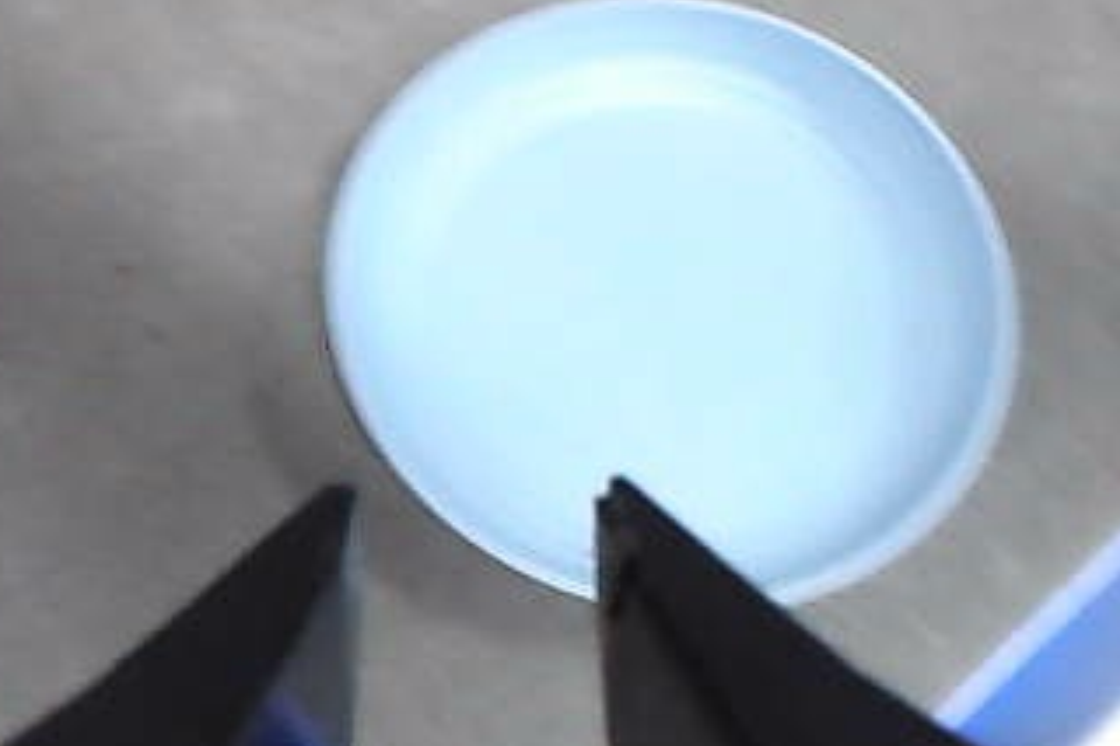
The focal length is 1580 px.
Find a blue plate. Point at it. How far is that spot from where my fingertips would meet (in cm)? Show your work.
Where the fingertips would meet: pixel (490, 594), depth ≈ 12.3 cm
Blue plate: pixel (649, 243), depth ≈ 49.0 cm
Ahead = object depth - fingertip depth = 49.0 - 12.3 = 36.7 cm
Right of the fingertips ≈ 5.2 cm
Down from the fingertips ≈ -2.0 cm
Distance = √(ahead² + right² + down²) = √(36.7² + 5.2² + (-2.0)²) = 37.1 cm
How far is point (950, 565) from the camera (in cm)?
44.5
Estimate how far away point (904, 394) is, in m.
0.462
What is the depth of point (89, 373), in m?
0.481
